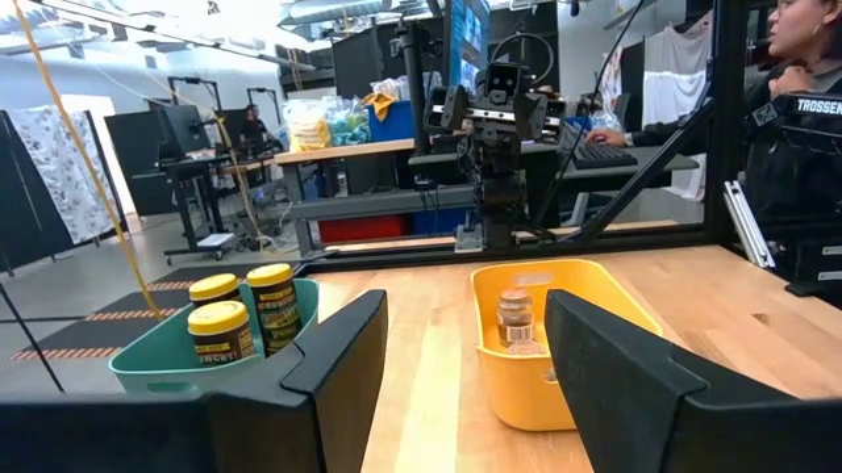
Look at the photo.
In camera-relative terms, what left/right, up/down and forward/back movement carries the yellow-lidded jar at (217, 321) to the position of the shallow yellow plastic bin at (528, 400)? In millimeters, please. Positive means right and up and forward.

[257, -53, -37]

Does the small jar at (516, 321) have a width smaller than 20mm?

no

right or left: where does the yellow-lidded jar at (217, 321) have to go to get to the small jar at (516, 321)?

right

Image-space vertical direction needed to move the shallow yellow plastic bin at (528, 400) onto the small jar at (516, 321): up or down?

up

